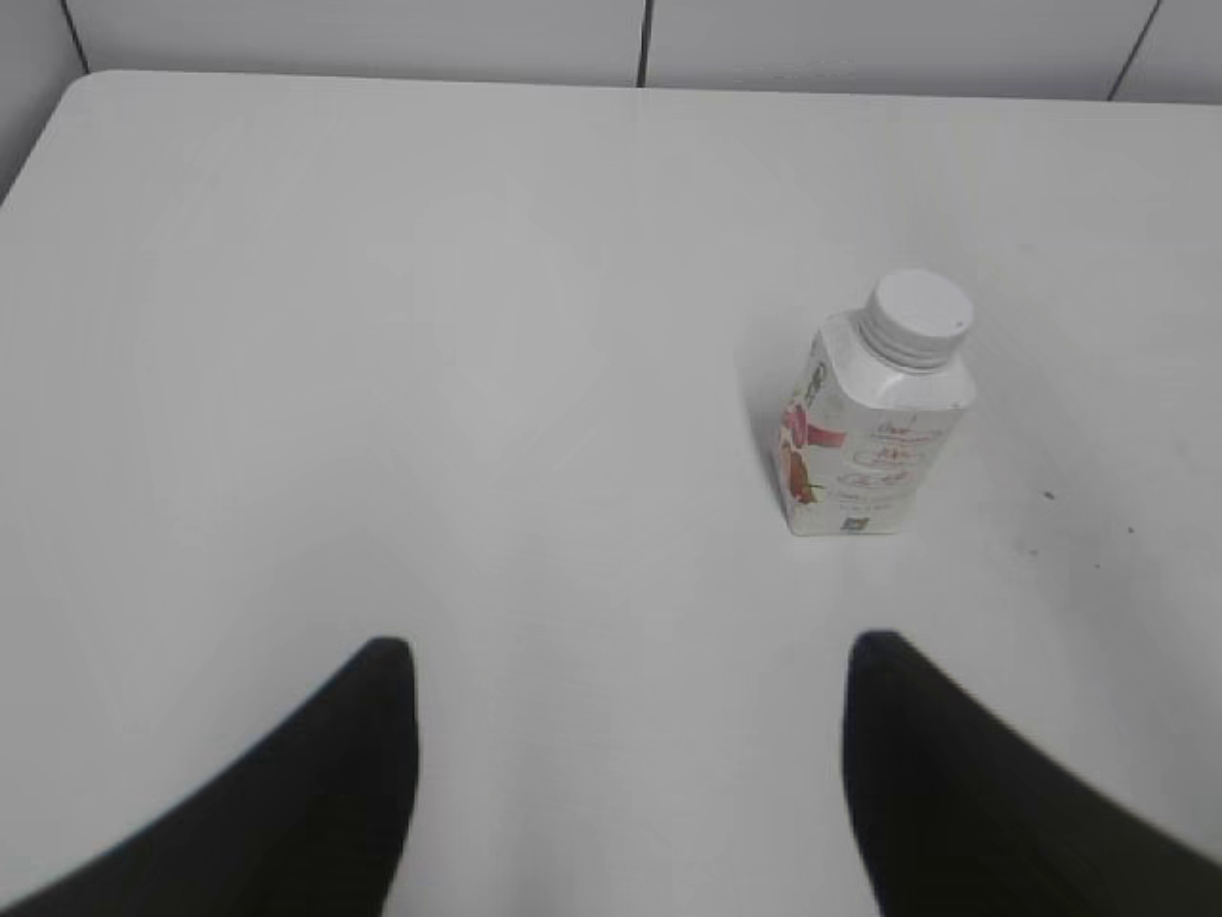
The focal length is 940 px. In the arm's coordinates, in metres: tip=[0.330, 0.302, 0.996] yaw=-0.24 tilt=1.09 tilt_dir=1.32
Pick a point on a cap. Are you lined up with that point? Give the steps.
Cap: pixel (915, 316)
Spot straight below the gripper: below the image
Offset right in the image ≈ 0.106 m
Offset up in the image ≈ 0.197 m
Image right, in the arm's axes = (cos(yaw), sin(yaw)) = (cos(-0.24), sin(-0.24)) = (0.971, -0.238)
Image up, in the arm's axes = (-sin(yaw), cos(yaw)) = (0.238, 0.971)
Move = offset right × image right + offset up × image up = 0.106 × (0.971, -0.238) + 0.197 × (0.238, 0.971) = (0.150, 0.166) m
Goal = tip + move = (0.330, 0.302) + (0.150, 0.166) = (0.480, 0.468) m
Length of the move = √(0.150² + 0.166²) = 0.224 m
Lined up (within 0.02 m)? 0.224 ≥ 0.02, so no
